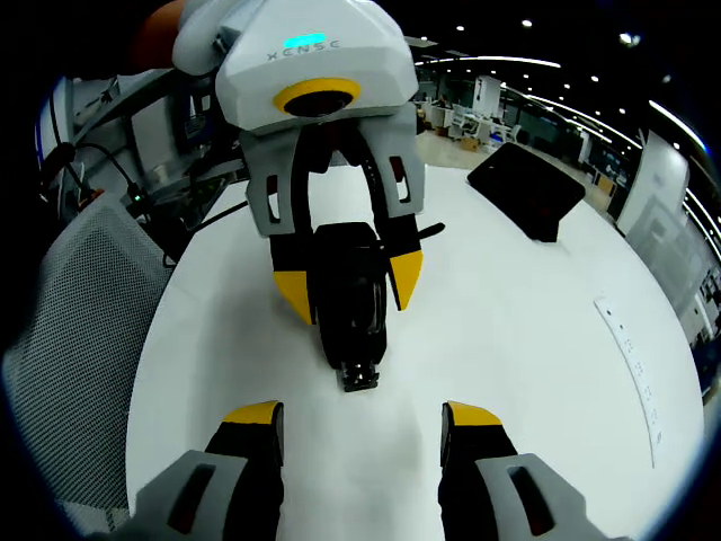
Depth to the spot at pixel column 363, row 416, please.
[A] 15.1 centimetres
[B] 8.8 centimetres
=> [A]
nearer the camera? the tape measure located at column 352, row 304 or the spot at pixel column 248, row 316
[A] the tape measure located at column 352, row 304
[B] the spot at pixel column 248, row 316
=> [A]
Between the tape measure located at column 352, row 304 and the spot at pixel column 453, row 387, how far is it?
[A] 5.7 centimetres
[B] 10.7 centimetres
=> [B]
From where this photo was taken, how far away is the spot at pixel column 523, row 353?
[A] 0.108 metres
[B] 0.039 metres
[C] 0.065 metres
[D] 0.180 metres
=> [D]
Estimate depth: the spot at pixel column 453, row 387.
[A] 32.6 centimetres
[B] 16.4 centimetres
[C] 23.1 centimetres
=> [B]
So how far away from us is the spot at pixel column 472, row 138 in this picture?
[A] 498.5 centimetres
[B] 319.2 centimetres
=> [B]
